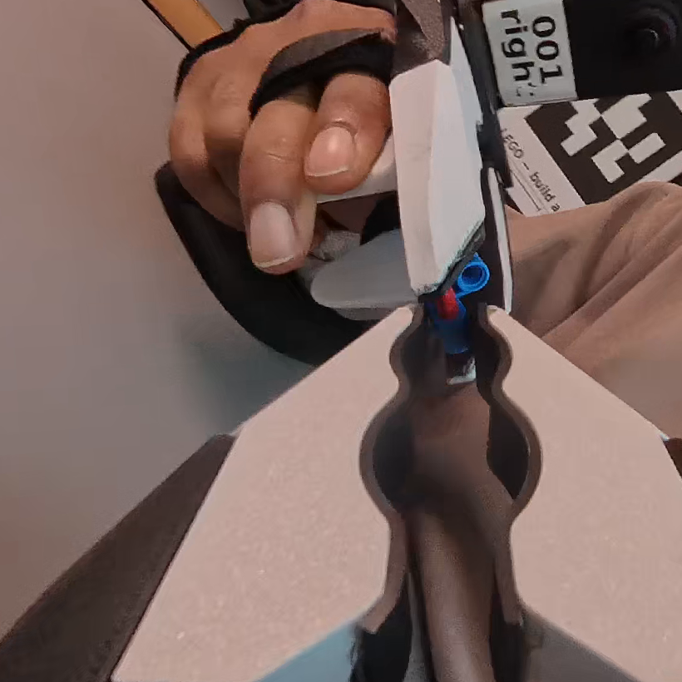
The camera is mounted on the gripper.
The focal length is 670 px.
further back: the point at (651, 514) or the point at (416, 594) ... point at (416, 594)
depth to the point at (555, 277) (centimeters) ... 40.9
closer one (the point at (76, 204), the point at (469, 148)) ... point at (469, 148)
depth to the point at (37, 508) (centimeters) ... 17.1
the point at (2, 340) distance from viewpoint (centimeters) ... 20.0
